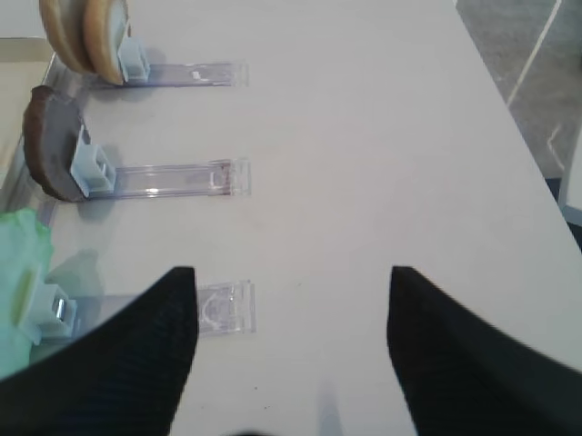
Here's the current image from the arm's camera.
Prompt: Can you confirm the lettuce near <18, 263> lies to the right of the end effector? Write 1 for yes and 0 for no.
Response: 0

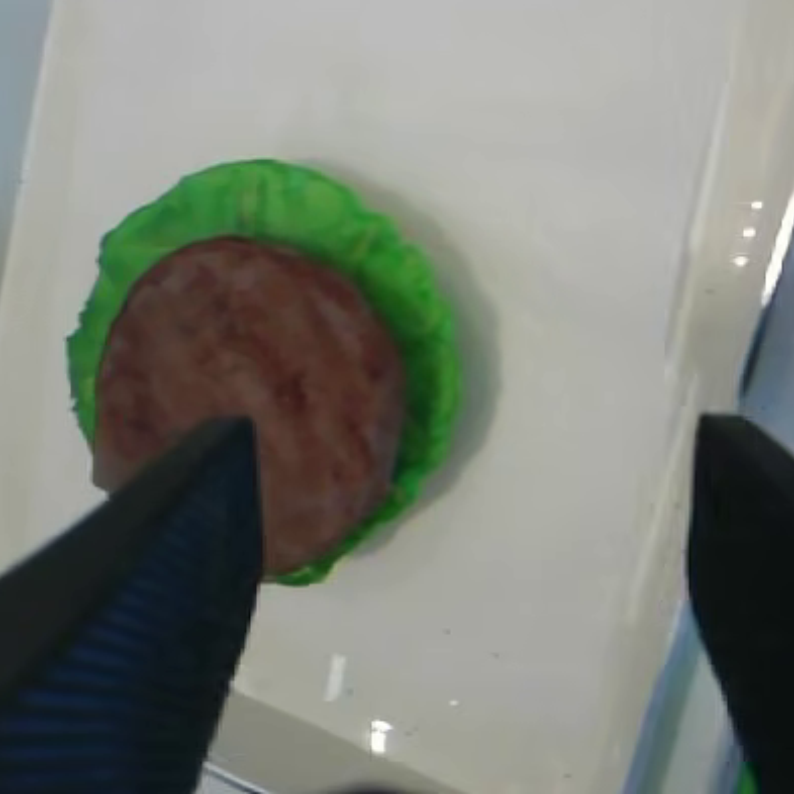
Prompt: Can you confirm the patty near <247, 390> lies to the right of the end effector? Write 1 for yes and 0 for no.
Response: 0

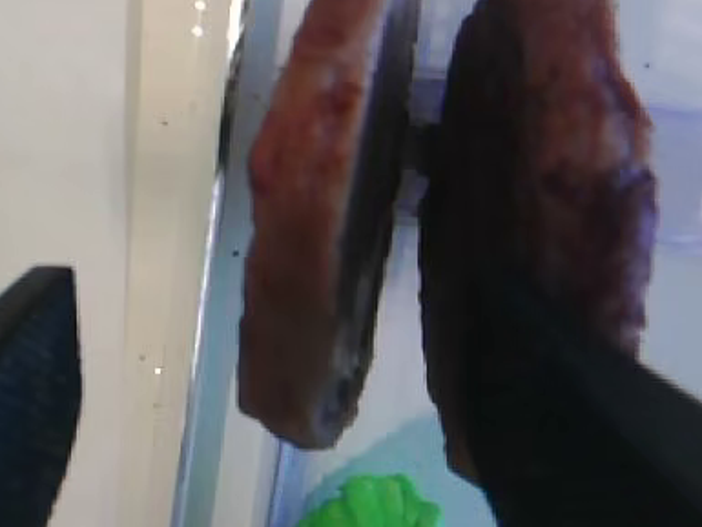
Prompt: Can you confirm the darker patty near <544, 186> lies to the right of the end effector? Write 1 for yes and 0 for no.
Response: 1

